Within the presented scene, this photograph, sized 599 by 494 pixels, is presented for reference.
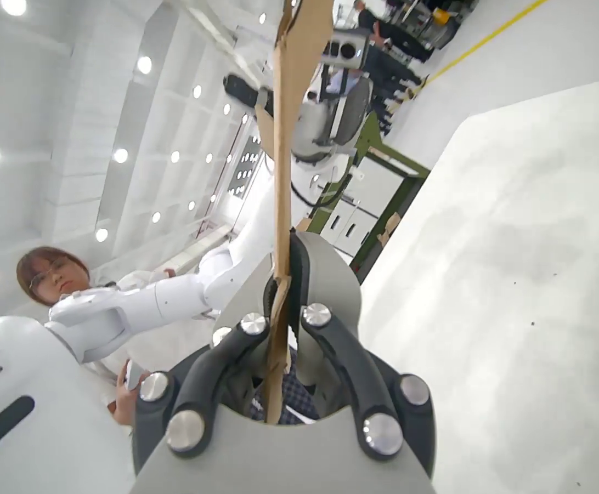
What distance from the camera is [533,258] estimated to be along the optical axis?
0.859ft

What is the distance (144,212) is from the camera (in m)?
4.900

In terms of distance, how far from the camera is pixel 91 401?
0.339 metres

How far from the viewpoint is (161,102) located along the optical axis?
13.557 feet

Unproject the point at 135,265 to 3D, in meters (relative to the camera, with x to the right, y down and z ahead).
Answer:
(-3.385, 0.379, 5.232)

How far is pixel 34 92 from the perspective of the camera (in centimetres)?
272.8

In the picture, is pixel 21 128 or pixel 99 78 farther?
pixel 99 78

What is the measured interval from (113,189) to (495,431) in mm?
5243

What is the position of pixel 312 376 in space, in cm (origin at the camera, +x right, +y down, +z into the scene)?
(0.4, 4.2, 8.3)

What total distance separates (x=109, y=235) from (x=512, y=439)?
18.108 feet

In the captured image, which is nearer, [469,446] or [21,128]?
[469,446]

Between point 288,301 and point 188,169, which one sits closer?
point 288,301

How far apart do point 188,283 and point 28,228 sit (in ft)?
14.734

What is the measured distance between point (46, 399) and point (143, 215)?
5.453 metres

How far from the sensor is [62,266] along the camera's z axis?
2.373ft

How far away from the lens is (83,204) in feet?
12.320

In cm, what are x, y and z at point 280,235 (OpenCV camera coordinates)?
(-0.8, -0.5, 11.0)

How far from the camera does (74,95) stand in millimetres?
3000

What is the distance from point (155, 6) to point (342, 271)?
4979 millimetres

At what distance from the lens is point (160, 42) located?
369.2 centimetres

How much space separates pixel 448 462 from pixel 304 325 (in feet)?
0.968

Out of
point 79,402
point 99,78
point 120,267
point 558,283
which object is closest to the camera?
point 558,283

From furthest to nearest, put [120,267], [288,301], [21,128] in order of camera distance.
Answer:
1. [120,267]
2. [21,128]
3. [288,301]
